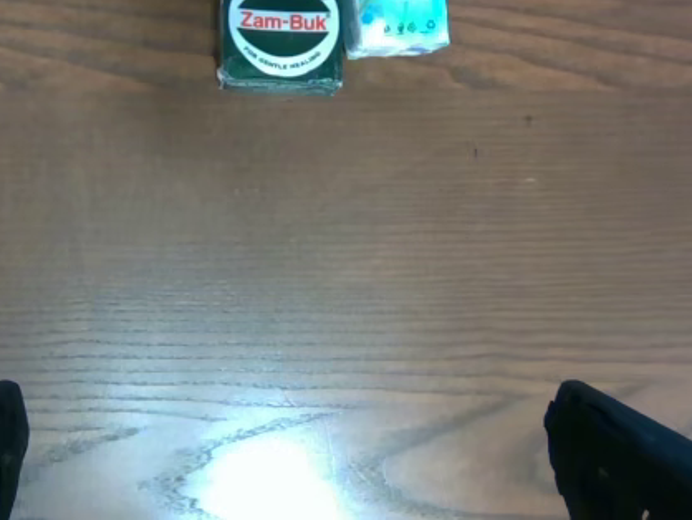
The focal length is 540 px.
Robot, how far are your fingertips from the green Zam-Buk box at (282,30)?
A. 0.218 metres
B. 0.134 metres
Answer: A.
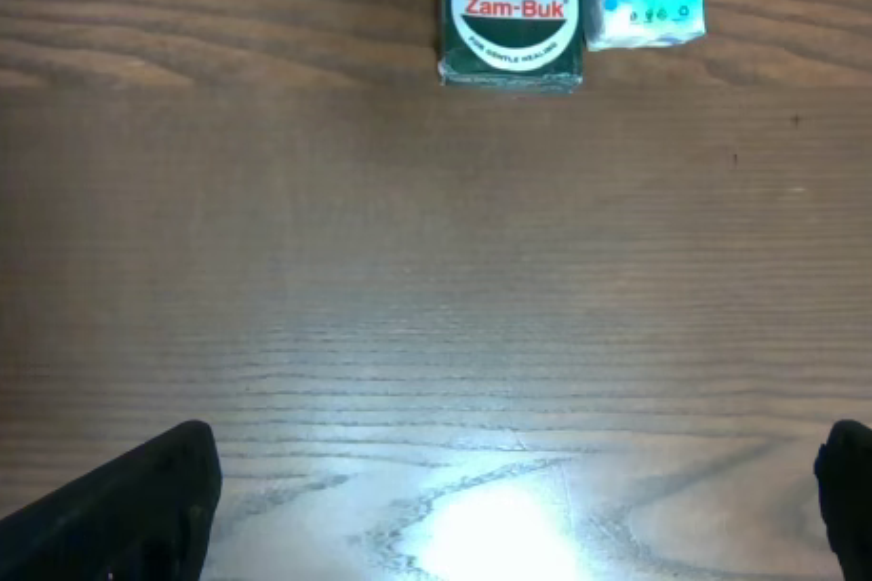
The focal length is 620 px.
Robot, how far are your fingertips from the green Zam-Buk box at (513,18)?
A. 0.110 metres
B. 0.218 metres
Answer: B.
